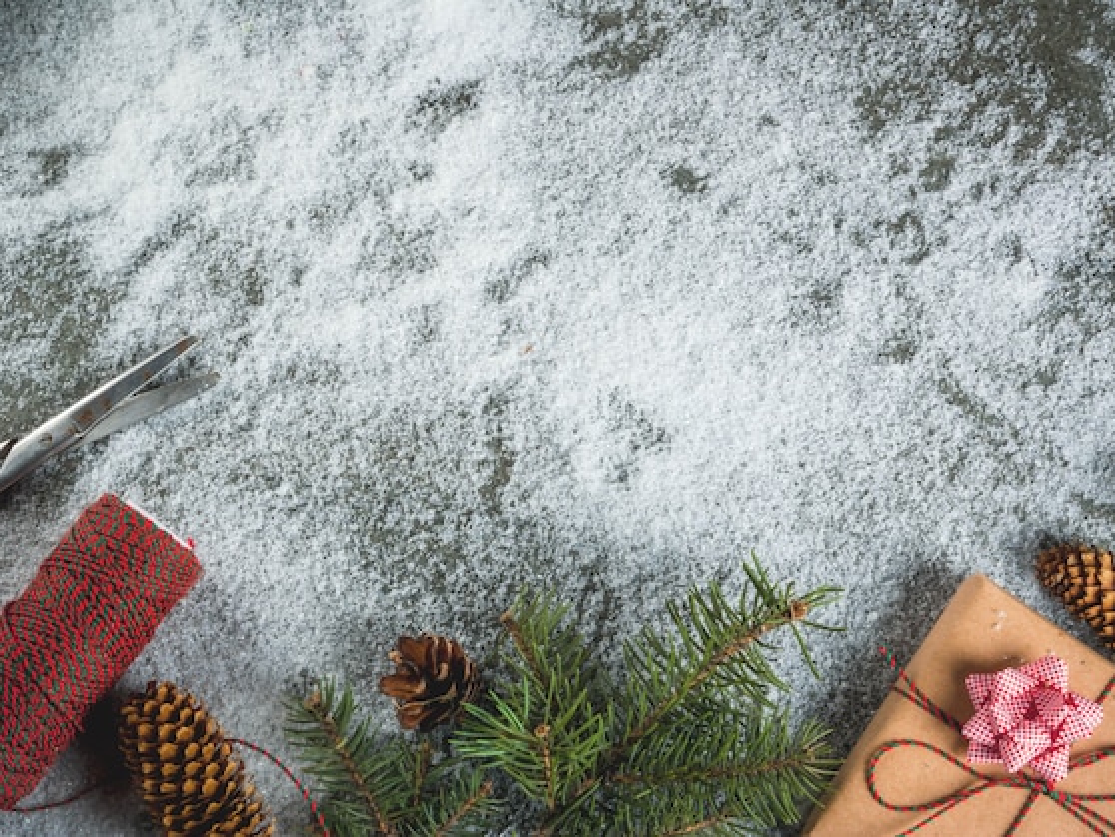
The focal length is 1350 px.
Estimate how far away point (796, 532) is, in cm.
51.1
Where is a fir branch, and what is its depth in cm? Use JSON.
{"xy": [714, 650], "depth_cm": 42.4}
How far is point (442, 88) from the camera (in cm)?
53.2
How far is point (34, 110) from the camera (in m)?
0.534
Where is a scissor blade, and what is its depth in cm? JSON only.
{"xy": [146, 406], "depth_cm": 50.9}
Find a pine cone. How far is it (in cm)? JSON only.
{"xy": [1110, 602], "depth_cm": 48.0}
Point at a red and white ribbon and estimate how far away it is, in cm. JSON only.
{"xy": [1028, 718], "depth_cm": 46.2}
